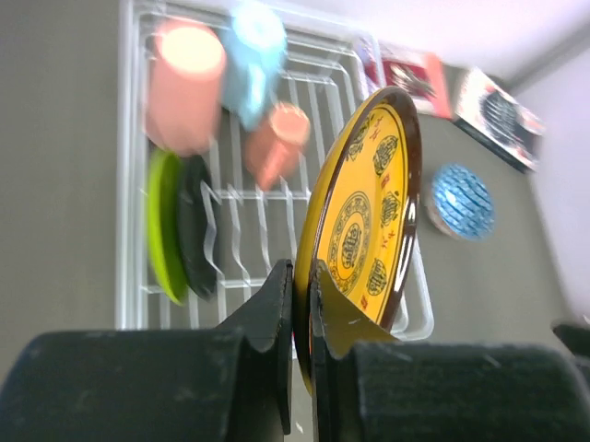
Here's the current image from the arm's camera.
**If this photo were turned upside down, would the pink cup @ x=184, y=83 show up to the right or left of the salmon cup @ x=274, y=145?**
Right.

**Placing cropped thumbnails of the salmon cup @ x=274, y=145 and the pink cup @ x=184, y=83 side by side in their original left-to-right order, which would be at the left end, the salmon cup @ x=274, y=145 or the pink cup @ x=184, y=83?**
The pink cup.

**Rotating the picture 90 degrees counterclockwise, which would sit farther right, the salmon cup @ x=274, y=145 or the light blue mug?**
The salmon cup.

